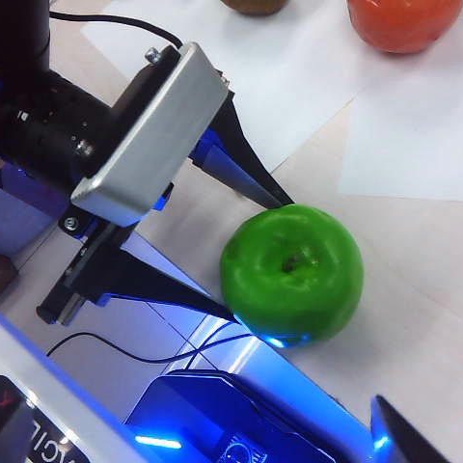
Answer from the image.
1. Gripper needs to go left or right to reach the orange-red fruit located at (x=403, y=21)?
Right
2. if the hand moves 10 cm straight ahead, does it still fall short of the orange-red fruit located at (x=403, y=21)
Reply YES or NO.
YES
